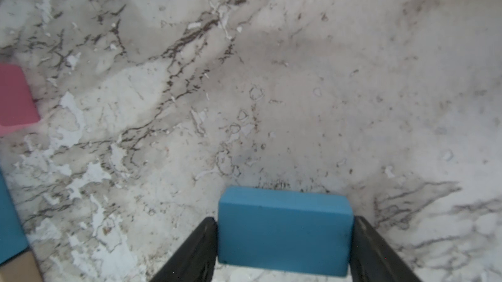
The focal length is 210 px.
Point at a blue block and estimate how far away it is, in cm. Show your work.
Pixel: (281, 230)
Edges: (218, 224), (351, 237)
Span in the image = sqrt((351 - 218)^2 + (237 - 224)^2) = 134 px
Real span: about 5.5 cm
Distance from the camera = focal length * real span / span in the image = 210 * 5.5 / 134 = 8.6 cm
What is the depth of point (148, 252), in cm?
11.0
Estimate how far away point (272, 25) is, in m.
0.09
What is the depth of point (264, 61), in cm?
9.6
